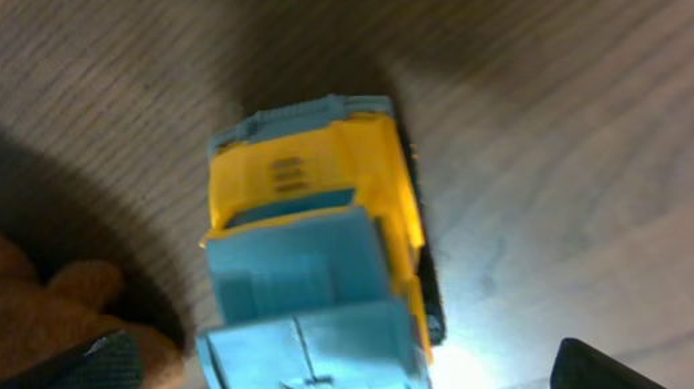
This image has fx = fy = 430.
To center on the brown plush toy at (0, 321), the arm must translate left.
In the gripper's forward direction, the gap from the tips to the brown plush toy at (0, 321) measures 35 mm.
